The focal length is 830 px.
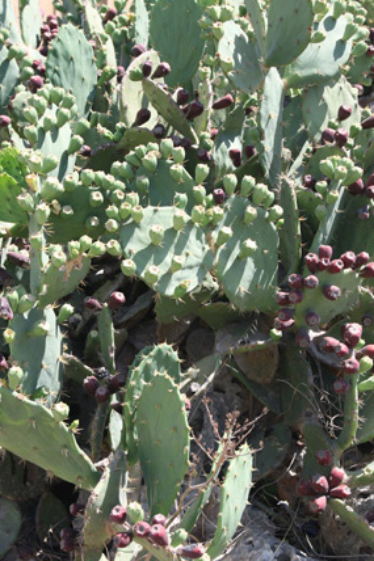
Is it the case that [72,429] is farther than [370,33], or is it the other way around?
[370,33]

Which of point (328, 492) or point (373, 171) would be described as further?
point (373, 171)

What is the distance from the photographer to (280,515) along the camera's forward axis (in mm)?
2299

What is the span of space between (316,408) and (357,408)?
162mm

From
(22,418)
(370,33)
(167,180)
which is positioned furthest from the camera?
(370,33)

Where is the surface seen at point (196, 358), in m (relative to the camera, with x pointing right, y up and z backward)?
(0.03, -0.24, -2.50)

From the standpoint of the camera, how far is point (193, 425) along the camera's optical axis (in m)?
2.42

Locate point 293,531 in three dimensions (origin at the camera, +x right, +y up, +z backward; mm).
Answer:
(288, -680, -2245)

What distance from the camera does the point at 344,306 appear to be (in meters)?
2.17

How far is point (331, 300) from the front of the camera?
2123 millimetres

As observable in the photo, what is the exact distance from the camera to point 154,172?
2.20m

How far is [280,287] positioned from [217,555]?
82 cm

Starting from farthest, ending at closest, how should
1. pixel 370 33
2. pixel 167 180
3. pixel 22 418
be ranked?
pixel 370 33 > pixel 167 180 > pixel 22 418

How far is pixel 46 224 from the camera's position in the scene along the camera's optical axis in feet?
6.89

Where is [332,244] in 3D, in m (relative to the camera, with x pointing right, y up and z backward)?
(0.42, 0.10, -2.38)

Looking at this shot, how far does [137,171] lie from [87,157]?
297 millimetres

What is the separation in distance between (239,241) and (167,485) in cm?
64

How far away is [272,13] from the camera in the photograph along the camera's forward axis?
2.29 meters

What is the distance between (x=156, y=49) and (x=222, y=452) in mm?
1395

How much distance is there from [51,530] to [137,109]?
1.30m

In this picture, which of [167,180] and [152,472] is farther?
[167,180]

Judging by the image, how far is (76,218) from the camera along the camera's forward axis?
218 centimetres

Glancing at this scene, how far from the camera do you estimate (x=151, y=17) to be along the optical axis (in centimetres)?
268
